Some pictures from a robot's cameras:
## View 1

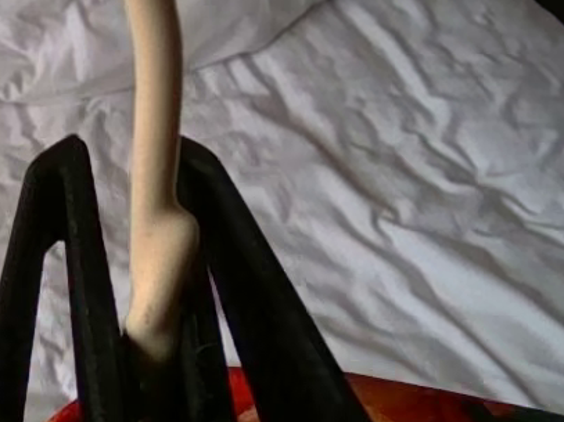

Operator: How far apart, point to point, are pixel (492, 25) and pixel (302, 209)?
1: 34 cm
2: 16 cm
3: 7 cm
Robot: 1
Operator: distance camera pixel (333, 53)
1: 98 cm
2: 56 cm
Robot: 1
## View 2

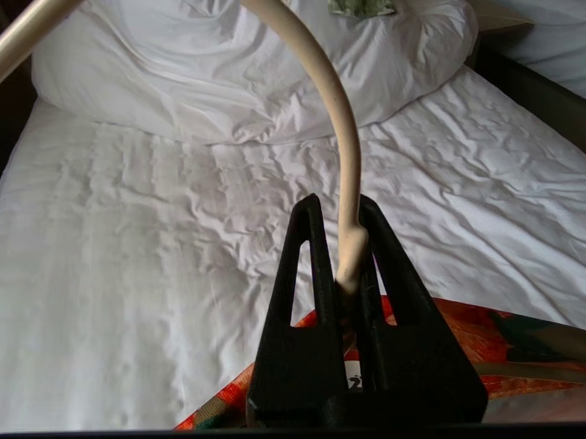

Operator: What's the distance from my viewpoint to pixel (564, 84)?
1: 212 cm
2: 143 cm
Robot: 2
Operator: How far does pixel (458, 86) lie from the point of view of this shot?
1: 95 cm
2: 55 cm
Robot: 1
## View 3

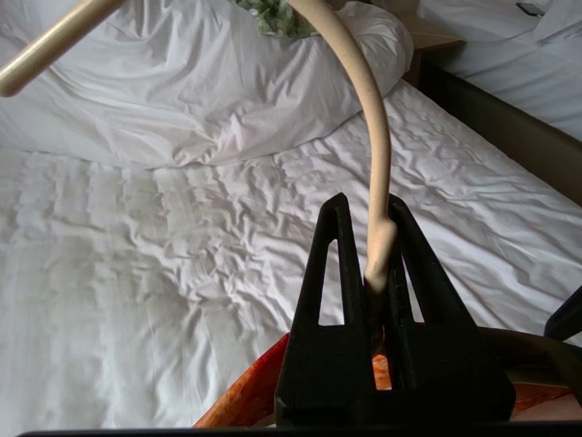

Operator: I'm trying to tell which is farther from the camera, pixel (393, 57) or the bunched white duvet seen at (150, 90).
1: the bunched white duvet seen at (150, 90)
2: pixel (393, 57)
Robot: 2
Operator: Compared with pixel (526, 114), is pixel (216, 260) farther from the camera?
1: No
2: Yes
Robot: 1
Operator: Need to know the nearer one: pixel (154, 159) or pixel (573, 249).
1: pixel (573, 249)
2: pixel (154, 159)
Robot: 1
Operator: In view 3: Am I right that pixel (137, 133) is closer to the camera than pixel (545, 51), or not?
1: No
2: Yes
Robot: 2
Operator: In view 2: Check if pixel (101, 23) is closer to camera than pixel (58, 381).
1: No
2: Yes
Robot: 1
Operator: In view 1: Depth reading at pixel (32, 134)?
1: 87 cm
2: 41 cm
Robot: 1
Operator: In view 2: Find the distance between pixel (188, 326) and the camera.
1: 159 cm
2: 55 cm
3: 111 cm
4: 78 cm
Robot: 2
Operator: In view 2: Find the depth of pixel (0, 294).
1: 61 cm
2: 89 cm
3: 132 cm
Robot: 1
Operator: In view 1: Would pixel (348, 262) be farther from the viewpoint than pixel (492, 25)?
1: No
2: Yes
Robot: 1
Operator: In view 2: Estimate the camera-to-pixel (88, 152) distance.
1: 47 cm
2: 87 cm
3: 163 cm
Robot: 2
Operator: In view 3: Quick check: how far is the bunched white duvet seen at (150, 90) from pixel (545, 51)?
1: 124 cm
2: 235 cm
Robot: 1
